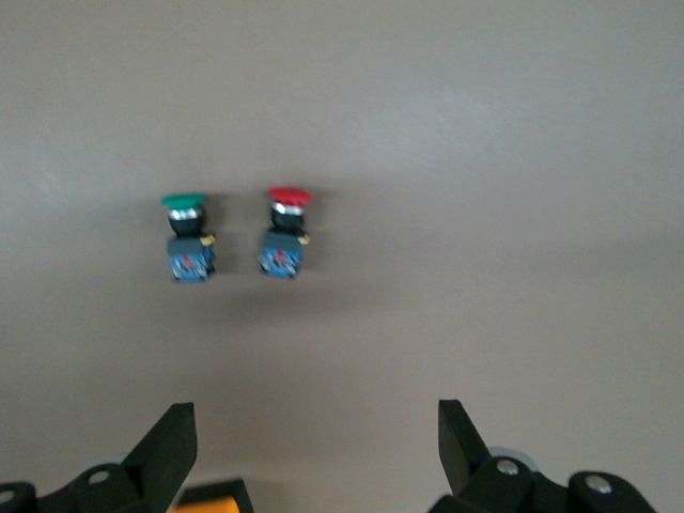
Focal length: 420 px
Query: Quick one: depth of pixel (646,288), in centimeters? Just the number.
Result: 40.6
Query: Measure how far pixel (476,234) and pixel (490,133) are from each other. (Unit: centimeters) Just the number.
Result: 9.4
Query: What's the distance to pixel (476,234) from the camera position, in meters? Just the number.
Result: 0.397
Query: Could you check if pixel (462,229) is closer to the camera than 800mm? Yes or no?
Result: yes
